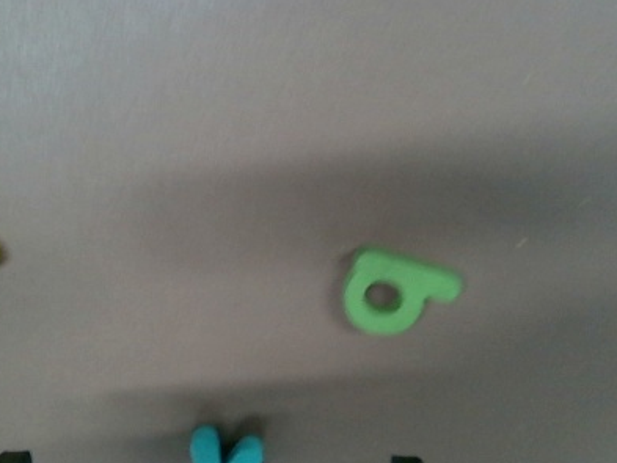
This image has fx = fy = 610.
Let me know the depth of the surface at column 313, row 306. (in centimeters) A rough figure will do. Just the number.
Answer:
19
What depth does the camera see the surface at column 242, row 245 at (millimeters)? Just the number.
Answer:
186
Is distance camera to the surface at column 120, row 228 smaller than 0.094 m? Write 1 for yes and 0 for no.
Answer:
0
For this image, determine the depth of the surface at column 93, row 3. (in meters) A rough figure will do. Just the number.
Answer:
0.17
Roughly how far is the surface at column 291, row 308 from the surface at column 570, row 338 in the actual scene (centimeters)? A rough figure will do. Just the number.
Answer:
9
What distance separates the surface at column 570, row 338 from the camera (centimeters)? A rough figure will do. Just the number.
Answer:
20
